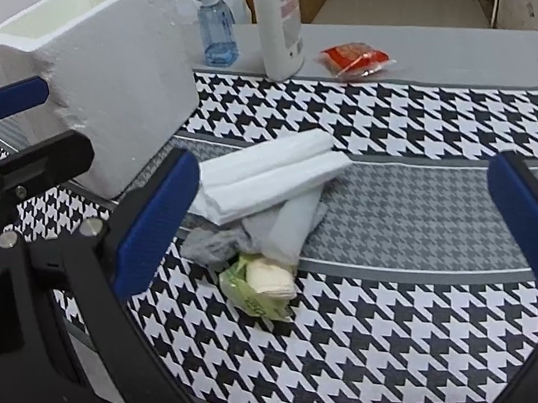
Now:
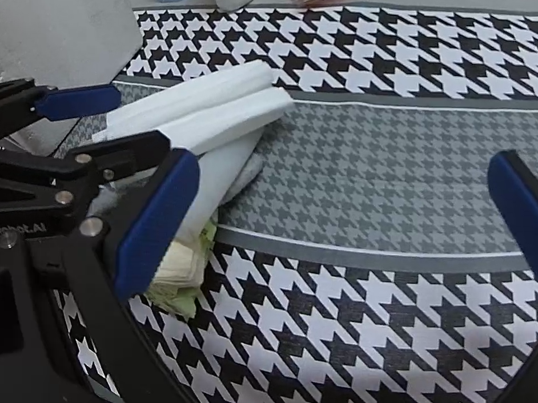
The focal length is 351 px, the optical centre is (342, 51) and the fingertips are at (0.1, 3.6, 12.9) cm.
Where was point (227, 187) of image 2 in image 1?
[308, 227]
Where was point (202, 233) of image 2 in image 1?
[294, 260]
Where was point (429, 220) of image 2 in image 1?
[456, 248]
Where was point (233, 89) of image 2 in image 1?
[303, 151]
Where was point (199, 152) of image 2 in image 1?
[282, 200]
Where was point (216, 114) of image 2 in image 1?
[292, 171]
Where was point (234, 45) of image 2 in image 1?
[287, 113]
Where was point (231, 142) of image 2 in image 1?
[304, 193]
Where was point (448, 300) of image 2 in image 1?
[473, 303]
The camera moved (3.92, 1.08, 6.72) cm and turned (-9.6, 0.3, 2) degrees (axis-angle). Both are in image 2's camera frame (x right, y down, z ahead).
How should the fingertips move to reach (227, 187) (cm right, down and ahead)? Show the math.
In image 1: (308, 227)
Lens distortion: too large to triangulate
Depth by eye ≈ 17.0 cm
Right of the camera ≈ -6.1 cm
Down from the camera ≈ 7.3 cm
Offset = (right, down, depth) − fingertips = (-6.1, 7.3, 17.0) − (0.1, 3.6, 12.9) = (-6.2, 3.7, 4.1) cm
Between the fingers? no
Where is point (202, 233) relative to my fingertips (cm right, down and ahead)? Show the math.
In image 1: (294, 260)
Lens distortion: too large to triangulate
Depth by eye ≈ 14.7 cm
Right of the camera ≈ -7.0 cm
Down from the camera ≈ 9.0 cm
Offset = (right, down, depth) − fingertips = (-7.0, 9.0, 14.7) − (0.1, 3.6, 12.9) = (-7.1, 5.4, 1.8) cm
Between the fingers? no
